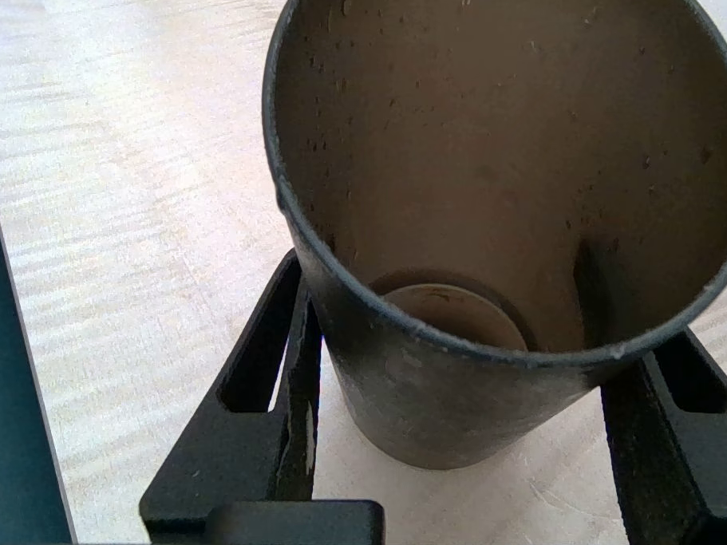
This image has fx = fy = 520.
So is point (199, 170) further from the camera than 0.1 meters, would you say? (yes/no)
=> yes
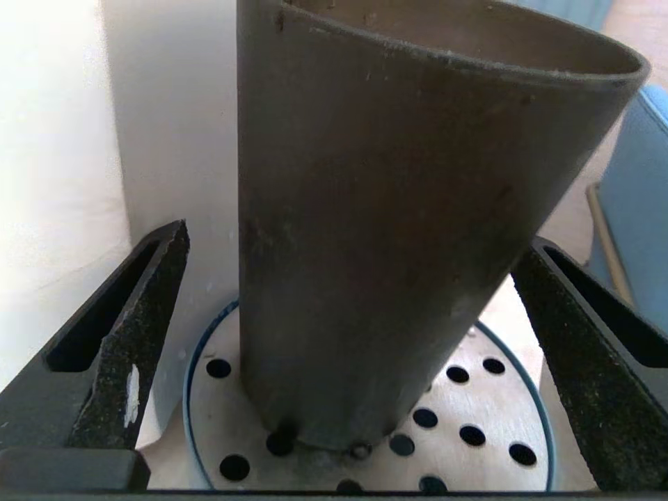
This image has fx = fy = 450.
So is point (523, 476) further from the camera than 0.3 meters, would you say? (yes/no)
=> no
